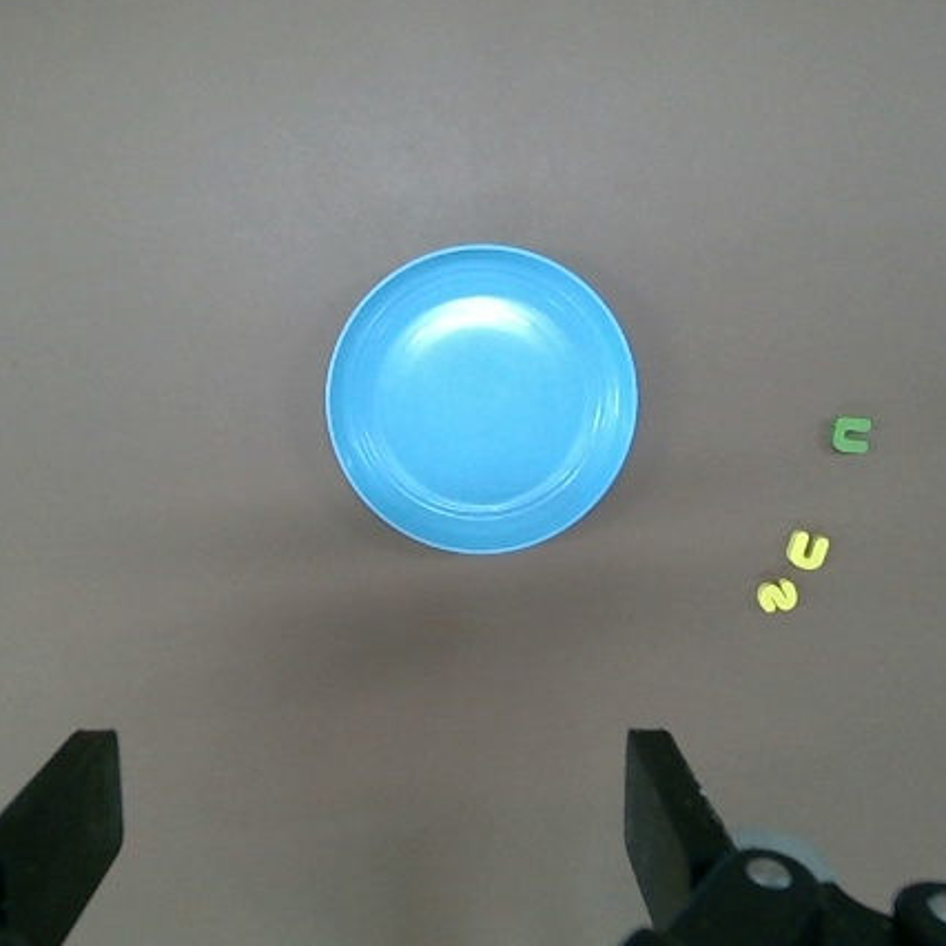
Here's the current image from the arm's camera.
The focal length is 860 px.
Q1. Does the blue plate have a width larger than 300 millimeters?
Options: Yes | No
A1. No

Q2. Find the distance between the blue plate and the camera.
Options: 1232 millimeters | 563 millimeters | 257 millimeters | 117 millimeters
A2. 563 millimeters

